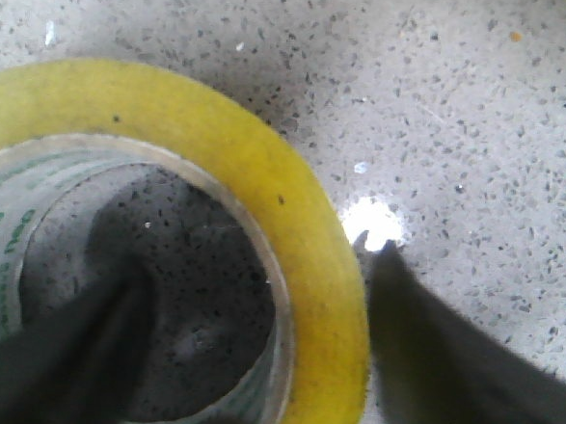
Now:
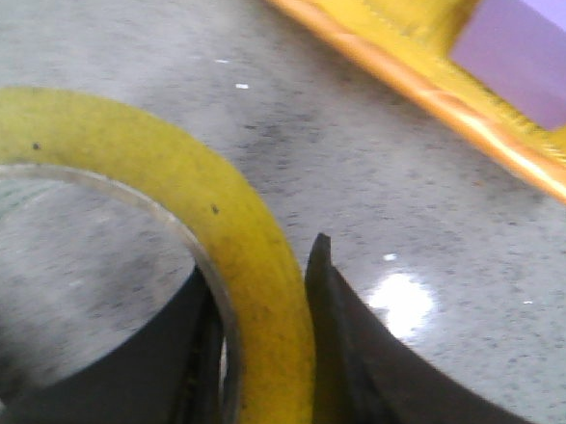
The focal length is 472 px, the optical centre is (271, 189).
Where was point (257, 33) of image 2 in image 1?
out of view
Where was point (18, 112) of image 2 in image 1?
moved
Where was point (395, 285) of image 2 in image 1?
[366, 212]
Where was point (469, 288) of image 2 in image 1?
[487, 215]
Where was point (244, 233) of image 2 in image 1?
moved
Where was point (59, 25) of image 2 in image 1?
out of view
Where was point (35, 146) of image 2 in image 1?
moved
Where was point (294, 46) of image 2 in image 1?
out of view
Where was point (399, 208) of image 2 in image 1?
[377, 81]
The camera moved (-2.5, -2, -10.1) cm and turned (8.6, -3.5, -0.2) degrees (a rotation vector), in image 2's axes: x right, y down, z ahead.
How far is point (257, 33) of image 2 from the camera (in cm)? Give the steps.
Match in image 1: out of view, so can't triangulate
Estimated depth: about 25.8 cm
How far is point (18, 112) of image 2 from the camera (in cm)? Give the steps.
Match in image 1: it moved, so can't triangulate
Estimated depth: about 9.2 cm
